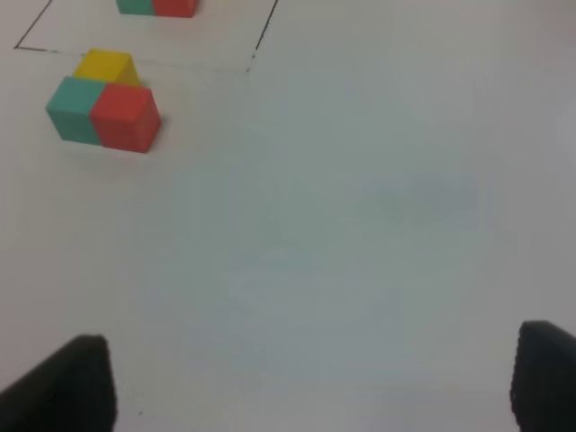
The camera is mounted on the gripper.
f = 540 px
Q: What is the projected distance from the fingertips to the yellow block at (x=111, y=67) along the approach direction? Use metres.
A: 0.384
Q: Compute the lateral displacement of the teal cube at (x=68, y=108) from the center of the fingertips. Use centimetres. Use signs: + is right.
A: -17.6
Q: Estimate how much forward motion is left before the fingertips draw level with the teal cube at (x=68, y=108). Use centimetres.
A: 33.7
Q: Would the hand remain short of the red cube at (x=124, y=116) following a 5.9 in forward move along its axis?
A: Yes.
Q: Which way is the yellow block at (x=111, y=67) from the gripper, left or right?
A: left
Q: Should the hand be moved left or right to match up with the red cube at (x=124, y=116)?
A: left
